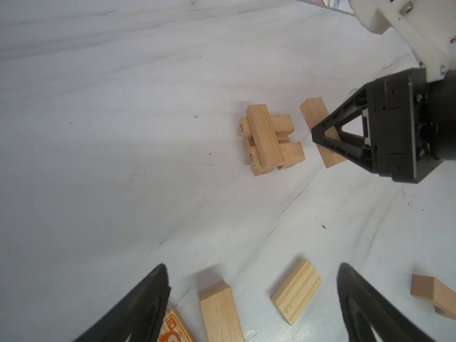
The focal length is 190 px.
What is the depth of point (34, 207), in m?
0.174
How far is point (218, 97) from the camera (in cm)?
27.8
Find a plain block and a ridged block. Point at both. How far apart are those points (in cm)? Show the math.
Plain block: pixel (219, 311), depth ≈ 17.2 cm
Ridged block: pixel (296, 291), depth ≈ 21.6 cm
Difference across the image ≈ 7.9 cm
Depth difference = 21.6 − 17.2 = 4.4 cm
Distance = √(difference across the image² + depth difference²) = √(7.9² + 4.4²) = 9.0 cm
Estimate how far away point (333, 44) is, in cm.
42.2
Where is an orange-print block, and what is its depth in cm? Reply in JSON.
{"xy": [172, 328], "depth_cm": 16.9}
